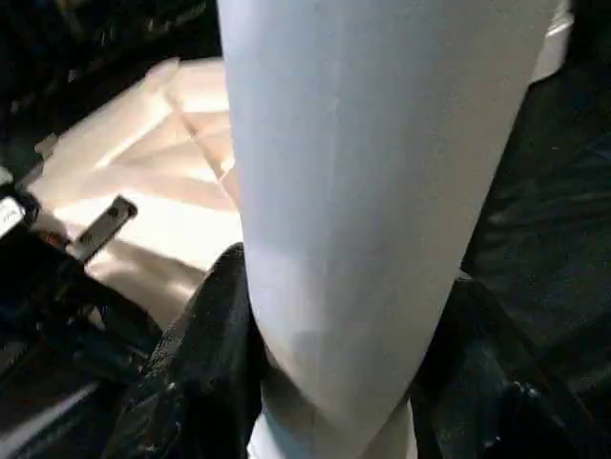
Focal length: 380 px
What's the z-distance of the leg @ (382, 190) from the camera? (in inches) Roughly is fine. approx. 2 in
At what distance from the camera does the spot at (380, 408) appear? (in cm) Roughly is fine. approx. 8 cm
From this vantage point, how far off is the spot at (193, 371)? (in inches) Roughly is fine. approx. 2 in
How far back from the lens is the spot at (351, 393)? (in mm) approx. 71 mm
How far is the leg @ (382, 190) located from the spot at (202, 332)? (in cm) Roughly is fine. approx. 4 cm
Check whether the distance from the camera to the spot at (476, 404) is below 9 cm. yes
